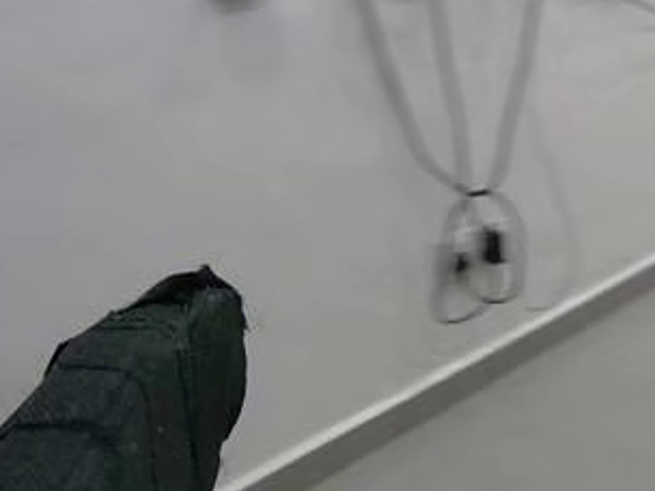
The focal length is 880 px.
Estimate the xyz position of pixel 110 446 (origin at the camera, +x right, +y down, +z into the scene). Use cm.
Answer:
(-1.7, 1.6, 7.5)

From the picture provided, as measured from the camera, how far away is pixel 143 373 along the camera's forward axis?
82 millimetres

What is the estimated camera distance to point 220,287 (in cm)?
10.6

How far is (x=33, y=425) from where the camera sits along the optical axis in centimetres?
7.5

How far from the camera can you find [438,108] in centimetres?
145.8

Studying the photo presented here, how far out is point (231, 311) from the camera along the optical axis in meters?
0.106

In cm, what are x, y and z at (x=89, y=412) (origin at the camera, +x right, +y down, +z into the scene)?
(-1.9, 1.4, 7.6)

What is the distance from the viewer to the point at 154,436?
3.22 inches

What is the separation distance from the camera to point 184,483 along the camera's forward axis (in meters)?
0.090

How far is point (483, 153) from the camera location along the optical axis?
154.0 centimetres

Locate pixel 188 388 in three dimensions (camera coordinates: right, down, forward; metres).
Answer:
(-0.013, 0.014, 0.091)

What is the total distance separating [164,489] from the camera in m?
0.084
